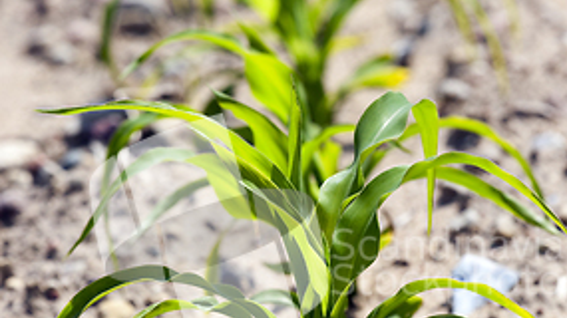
need width of the pebble at 480,277
A: 42.2 centimeters
B: 19.4 centimeters
C: 4.1 centimeters
D: 8.9 centimeters
C

Estimate the distance from the camera to the pebble at 480,277.
A: 133.2 centimeters
B: 91.4 centimeters
B

Distance of the young corn plant at 311,243 from the lens?
A: 25.1 centimeters
B: 71.4 centimeters
C: 42.3 centimeters
B

